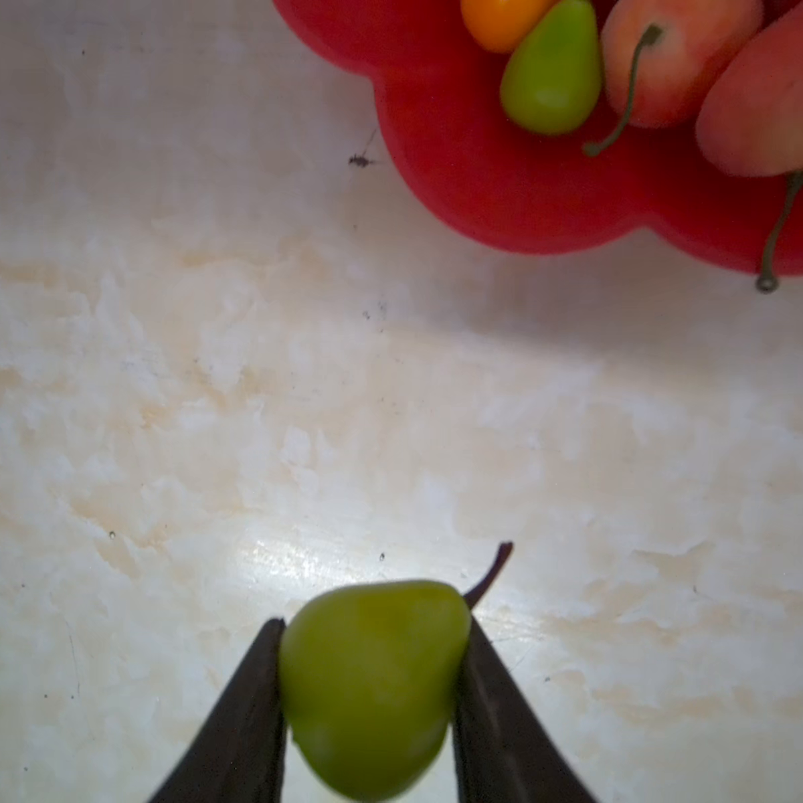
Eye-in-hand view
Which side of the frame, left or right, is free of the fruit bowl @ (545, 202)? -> left
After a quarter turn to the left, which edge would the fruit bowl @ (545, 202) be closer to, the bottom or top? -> top
